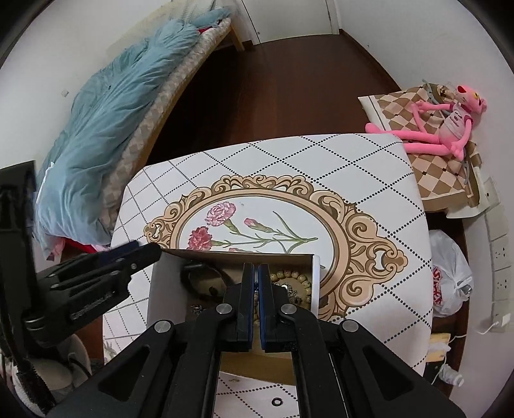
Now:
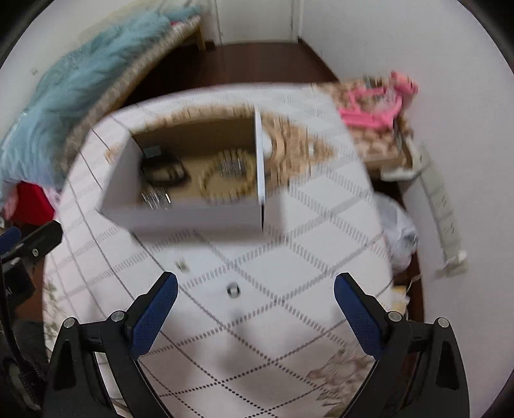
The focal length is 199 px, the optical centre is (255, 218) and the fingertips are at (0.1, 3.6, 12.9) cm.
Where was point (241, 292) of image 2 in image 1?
[284, 402]
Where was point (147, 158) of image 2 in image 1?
[189, 269]
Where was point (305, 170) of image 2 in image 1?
[367, 293]
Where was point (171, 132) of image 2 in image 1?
[213, 255]
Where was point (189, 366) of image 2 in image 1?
out of view
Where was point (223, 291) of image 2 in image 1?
[268, 400]
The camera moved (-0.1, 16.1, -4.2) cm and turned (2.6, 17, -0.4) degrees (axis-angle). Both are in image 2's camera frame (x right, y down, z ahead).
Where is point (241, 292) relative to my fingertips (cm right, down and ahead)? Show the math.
Match in image 1: (284, 402)
Lens distortion: too large to triangulate
Depth by eye: about 20.1 cm
Right of the camera: about -1.4 cm
Down from the camera: about 7.8 cm
Offset = (right, down, depth) - fingertips = (-1.4, 7.8, 20.1) - (0.1, 3.6, 12.9) = (-1.5, 4.2, 7.2) cm
Would the fingertips close on that exact spot? no
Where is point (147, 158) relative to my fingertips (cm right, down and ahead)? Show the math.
Match in image 1: (189, 269)
Lens distortion: too large to triangulate
Depth by eye: about 24.2 cm
Right of the camera: about -15.2 cm
Down from the camera: about -8.5 cm
Offset = (right, down, depth) - fingertips = (-15.2, -8.5, 24.2) - (0.1, 3.6, 12.9) = (-15.3, -12.1, 11.3) cm
Would the fingertips close on that exact spot? no
